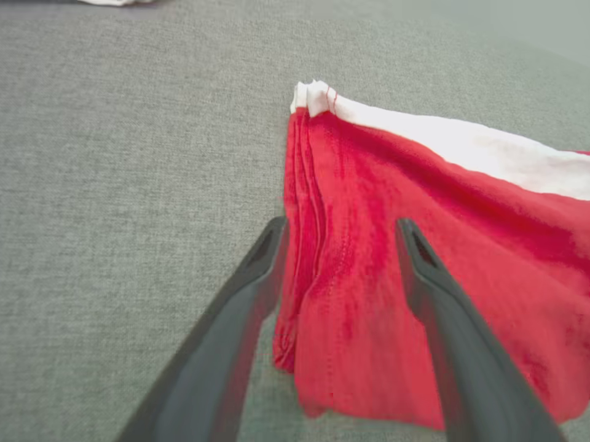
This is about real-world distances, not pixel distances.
1. Please compute the straight-line distance between the point at (494, 100) and the point at (276, 118).
192 millimeters.
2. How far from the camera would you say the point at (166, 264) is?
126 millimeters.
3. what depth is the point at (276, 118) at
168 millimeters.
4. what depth is the point at (461, 67) at
242 millimeters.
5. Between the point at (461, 67) and the point at (331, 99), what's the distance?
174 millimeters.
6. How far into the scene is the point at (552, 99), counting from the camera?
261 millimeters.
7. Find the depth of the point at (494, 100).
227 millimeters.
